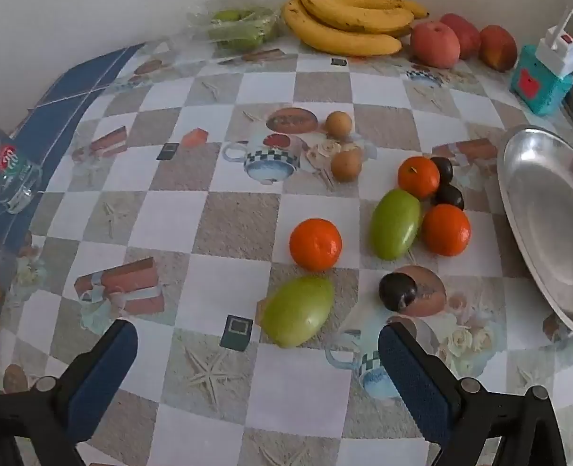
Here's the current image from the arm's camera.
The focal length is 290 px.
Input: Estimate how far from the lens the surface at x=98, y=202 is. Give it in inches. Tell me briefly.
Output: From the lens, the surface at x=98, y=202 is about 10.2 in away.
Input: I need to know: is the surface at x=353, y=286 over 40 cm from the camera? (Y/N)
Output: N
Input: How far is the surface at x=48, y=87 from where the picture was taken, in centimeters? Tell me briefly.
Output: The camera is separated from the surface at x=48, y=87 by 50.6 cm.
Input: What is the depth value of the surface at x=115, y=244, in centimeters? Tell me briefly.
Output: Seen from the camera, the surface at x=115, y=244 lies at a depth of 23.5 cm.
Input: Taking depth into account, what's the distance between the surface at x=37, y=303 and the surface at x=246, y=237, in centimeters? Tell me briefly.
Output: The straight-line distance between the surface at x=37, y=303 and the surface at x=246, y=237 is 23.3 cm.
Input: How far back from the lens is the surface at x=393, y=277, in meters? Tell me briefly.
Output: Measured from the camera, the surface at x=393, y=277 is 0.187 m away.
